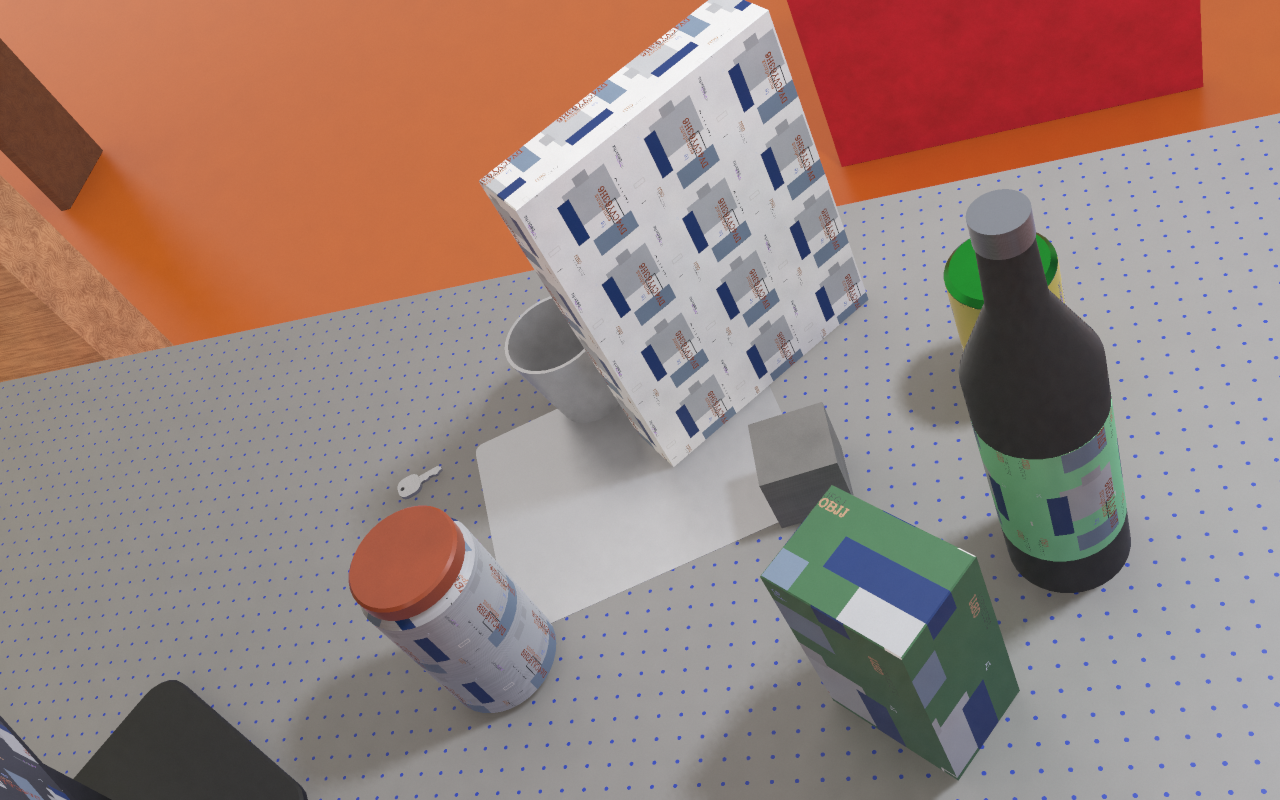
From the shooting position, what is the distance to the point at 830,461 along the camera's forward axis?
0.815 meters

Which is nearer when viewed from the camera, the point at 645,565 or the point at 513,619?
the point at 513,619

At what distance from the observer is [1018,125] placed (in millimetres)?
2301

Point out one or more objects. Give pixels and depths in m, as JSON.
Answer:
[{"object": "bottle", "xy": [1041, 411], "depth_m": 0.617}]

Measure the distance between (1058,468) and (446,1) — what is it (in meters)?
3.218

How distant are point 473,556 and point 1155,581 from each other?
42.9 cm

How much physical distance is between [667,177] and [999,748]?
41.2cm

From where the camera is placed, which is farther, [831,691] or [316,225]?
[316,225]

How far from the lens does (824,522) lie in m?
0.658

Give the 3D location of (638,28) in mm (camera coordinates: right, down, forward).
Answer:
(-4, -946, 3040)

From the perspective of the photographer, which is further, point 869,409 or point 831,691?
point 869,409

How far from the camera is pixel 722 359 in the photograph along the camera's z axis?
90.6 cm

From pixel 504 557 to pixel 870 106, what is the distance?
63.72 inches

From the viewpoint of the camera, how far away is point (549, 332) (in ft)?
3.294

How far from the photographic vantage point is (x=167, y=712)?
964mm

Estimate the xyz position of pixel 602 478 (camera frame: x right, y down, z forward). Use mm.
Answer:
(-30, 63, 957)

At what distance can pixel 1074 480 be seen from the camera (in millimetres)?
662

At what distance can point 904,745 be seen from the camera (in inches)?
28.79
